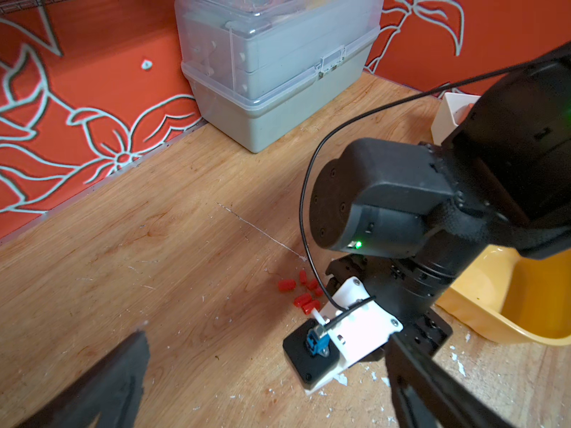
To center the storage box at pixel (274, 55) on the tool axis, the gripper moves 1 inch to the right and 5 inches up.
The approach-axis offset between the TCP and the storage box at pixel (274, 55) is 15 inches.
